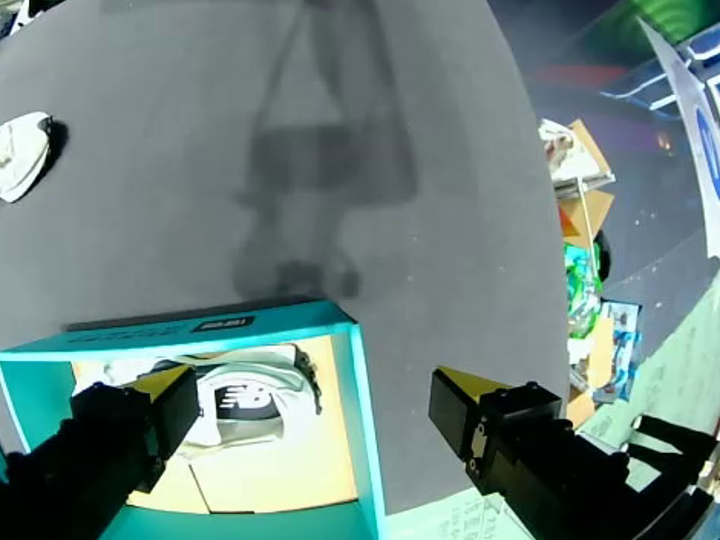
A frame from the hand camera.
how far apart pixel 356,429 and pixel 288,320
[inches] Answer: 5 inches
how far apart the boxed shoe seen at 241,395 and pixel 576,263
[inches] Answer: 44 inches
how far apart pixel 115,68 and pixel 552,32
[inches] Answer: 102 inches
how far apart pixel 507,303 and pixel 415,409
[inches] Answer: 7 inches
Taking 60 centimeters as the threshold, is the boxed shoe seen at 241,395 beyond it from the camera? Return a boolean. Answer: False
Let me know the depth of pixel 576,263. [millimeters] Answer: 961 millimeters
